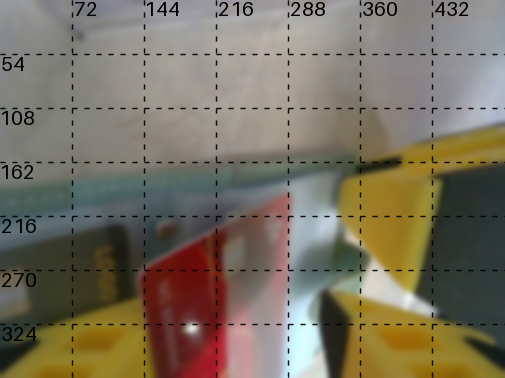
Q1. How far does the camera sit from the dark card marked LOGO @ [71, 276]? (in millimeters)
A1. roughly 76 mm

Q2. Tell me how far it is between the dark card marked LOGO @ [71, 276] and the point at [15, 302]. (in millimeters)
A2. roughly 12 mm

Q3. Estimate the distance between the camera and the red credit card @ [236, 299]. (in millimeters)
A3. roughly 97 mm

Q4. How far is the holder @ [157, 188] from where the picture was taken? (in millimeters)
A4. roughly 85 mm

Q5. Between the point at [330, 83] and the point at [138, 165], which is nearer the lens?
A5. the point at [138, 165]

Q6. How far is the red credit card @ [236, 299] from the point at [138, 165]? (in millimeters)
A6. roughly 51 mm

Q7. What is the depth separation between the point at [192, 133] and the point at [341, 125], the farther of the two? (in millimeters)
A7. roughly 32 mm

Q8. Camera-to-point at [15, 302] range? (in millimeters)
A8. roughly 71 mm

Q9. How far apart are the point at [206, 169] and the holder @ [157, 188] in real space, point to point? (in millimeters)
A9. roughly 15 mm

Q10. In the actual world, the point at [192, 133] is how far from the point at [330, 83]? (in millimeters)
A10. roughly 54 mm

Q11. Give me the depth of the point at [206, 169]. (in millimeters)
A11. roughly 92 mm

